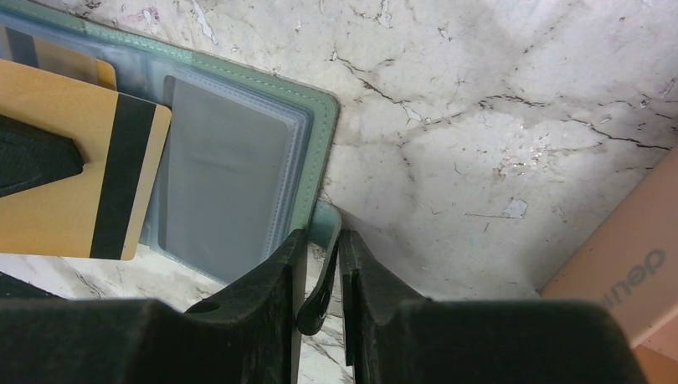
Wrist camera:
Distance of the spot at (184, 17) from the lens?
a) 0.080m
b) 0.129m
b
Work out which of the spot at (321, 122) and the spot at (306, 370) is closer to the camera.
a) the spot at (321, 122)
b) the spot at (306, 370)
a
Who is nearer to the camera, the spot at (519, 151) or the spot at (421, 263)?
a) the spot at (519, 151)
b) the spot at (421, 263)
a
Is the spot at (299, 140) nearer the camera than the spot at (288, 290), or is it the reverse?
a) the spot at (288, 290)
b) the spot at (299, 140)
a
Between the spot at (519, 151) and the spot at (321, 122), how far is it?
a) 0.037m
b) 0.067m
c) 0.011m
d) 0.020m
b
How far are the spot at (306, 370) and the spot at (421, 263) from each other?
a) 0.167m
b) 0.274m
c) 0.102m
c
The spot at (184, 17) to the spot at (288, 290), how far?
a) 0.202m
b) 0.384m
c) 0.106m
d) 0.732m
c
